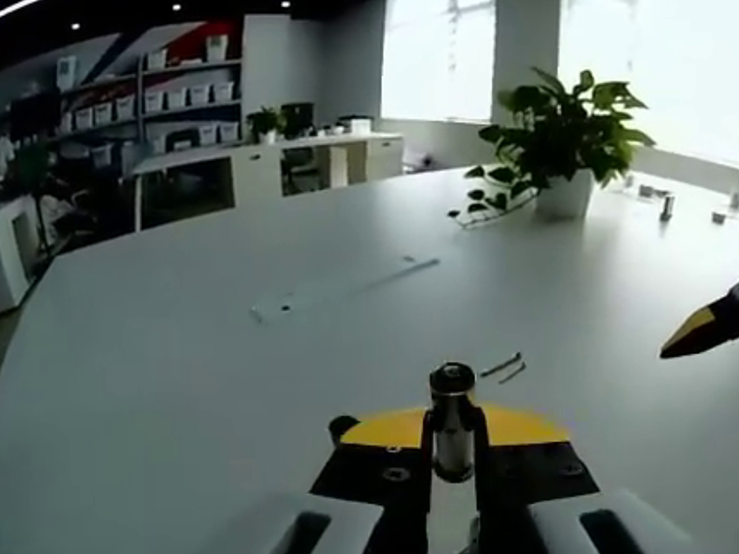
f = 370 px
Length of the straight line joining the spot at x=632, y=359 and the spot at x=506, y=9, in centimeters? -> 306.3cm
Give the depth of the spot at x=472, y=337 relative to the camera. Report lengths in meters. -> 0.388m
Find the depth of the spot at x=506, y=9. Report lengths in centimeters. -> 221.9cm
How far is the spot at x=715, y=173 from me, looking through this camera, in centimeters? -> 135.2cm
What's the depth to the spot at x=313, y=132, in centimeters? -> 357.9cm
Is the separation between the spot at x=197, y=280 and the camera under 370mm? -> no
